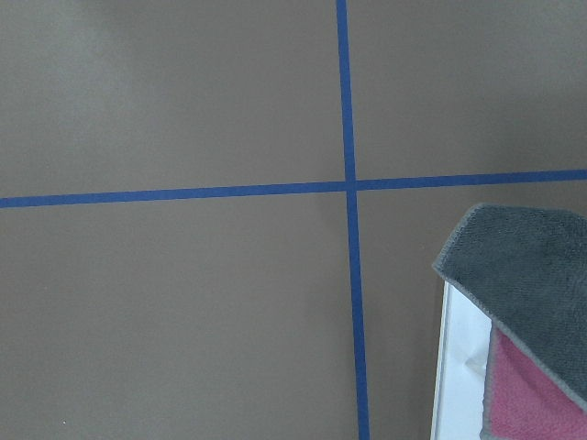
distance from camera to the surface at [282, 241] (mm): 418
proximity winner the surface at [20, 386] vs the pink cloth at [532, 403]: pink cloth at [532, 403]
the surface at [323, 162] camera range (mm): 422
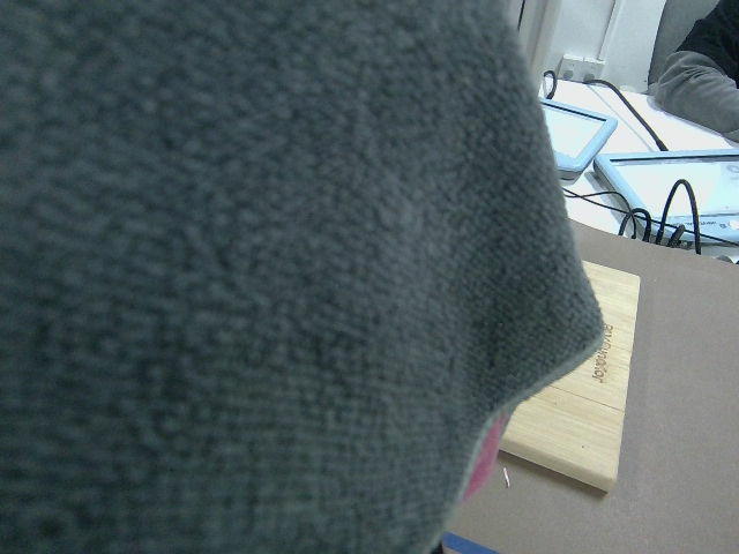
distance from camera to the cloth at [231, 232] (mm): 89
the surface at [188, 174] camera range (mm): 86
